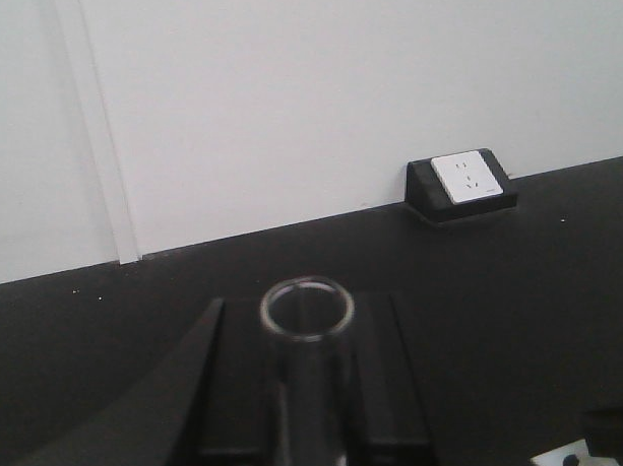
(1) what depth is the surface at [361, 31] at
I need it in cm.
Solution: 67.7 centimetres
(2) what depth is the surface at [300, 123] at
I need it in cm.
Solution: 70.6 centimetres
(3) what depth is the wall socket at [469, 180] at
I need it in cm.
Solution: 77.5 centimetres
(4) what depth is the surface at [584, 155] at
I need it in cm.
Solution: 92.5 centimetres
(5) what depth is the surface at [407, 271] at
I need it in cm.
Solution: 65.0 centimetres
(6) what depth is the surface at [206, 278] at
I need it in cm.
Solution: 65.0 centimetres
